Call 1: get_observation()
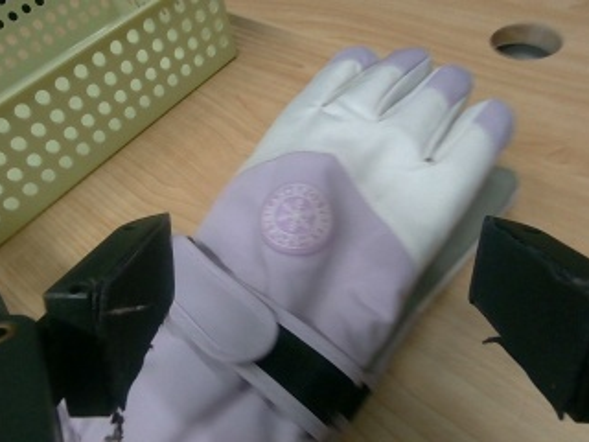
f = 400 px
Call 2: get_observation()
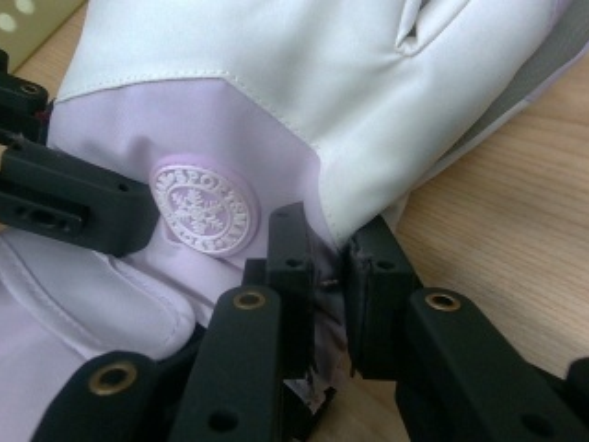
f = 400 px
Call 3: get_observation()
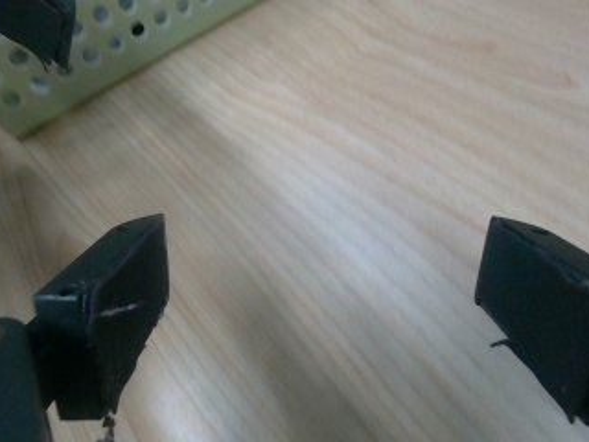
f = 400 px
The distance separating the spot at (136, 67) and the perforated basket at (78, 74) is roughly 33mm.
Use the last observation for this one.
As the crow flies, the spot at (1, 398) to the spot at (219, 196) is 133mm.
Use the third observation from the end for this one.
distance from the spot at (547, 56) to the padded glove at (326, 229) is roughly 285mm
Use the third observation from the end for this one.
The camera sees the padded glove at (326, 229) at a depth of 154mm.
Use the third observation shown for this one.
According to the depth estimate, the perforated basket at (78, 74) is 209mm from the camera.
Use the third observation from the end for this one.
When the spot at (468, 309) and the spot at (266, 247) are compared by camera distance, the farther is the spot at (468, 309).
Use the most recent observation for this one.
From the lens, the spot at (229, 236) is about 163mm away.
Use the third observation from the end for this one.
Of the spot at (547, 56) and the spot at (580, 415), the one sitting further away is the spot at (547, 56).
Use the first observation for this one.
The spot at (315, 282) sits 150mm from the camera.
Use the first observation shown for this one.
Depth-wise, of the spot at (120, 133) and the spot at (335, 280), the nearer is the spot at (335, 280).
